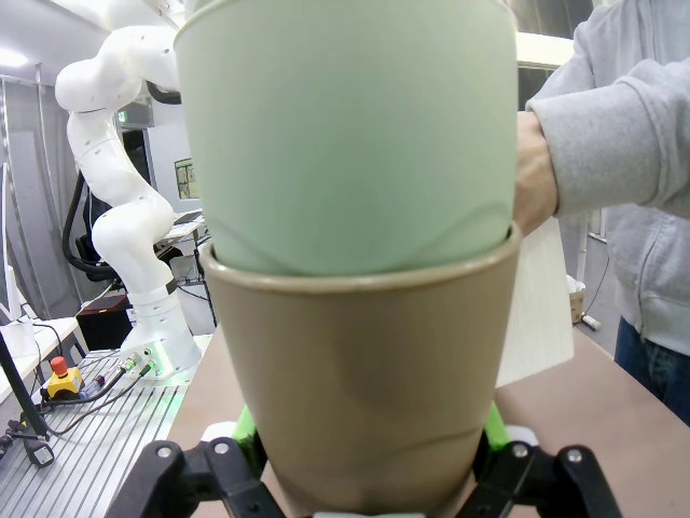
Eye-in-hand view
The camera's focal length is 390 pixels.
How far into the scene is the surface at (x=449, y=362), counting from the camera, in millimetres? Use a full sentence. In camera coordinates, the surface at (x=449, y=362) has a depth of 69 mm.
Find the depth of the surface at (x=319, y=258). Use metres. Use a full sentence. The surface at (x=319, y=258) appears at a camera distance of 0.061 m.
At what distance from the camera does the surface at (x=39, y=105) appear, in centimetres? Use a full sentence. In this image, the depth of the surface at (x=39, y=105) is roughly 289.5 cm.
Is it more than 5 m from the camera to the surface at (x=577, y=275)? No.
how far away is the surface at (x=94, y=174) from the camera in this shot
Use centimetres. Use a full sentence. The camera sees the surface at (x=94, y=174) at a depth of 67.9 cm.
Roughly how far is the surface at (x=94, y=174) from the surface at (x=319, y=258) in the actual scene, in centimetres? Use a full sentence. The actual distance between the surface at (x=94, y=174) and the surface at (x=319, y=258) is close to 83.5 cm.
